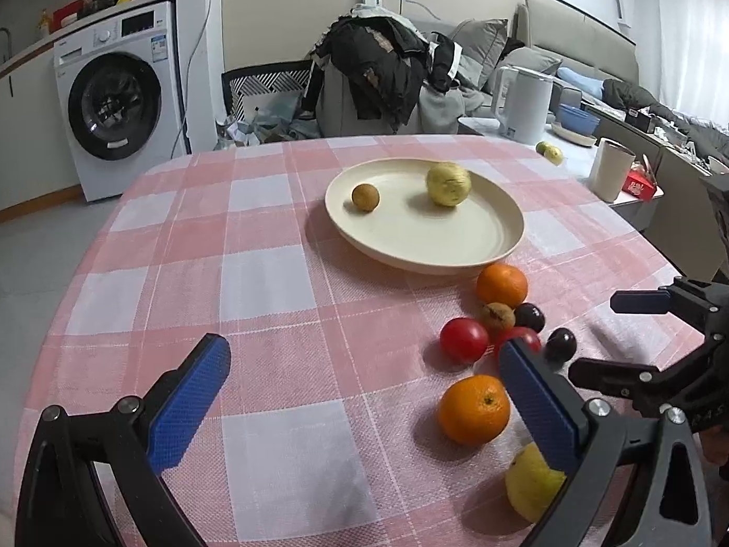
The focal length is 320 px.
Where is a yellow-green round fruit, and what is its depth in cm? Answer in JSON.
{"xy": [448, 184], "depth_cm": 38.6}
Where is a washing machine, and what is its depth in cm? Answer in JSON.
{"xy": [117, 99], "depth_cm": 127.6}
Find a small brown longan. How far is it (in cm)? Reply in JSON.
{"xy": [366, 197], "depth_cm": 37.9}
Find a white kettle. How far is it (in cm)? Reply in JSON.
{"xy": [524, 100], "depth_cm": 98.0}
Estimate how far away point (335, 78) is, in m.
1.487
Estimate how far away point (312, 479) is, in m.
0.158
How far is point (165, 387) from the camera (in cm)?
7.4
